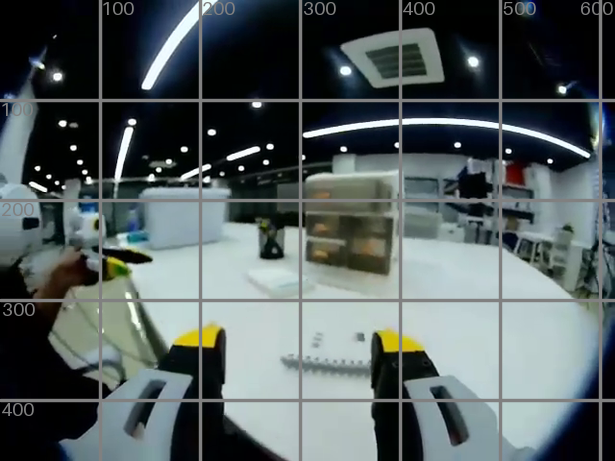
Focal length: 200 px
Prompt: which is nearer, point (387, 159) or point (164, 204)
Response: point (164, 204)

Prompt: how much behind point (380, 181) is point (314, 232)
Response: 11.8 centimetres

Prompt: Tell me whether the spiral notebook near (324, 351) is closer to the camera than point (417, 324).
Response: yes

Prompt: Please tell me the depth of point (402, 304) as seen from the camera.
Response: 29.4 centimetres

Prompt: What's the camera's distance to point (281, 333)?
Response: 23.4 centimetres

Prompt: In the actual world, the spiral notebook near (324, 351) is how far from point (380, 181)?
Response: 34.8 centimetres

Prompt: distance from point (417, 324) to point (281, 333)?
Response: 18.7 centimetres

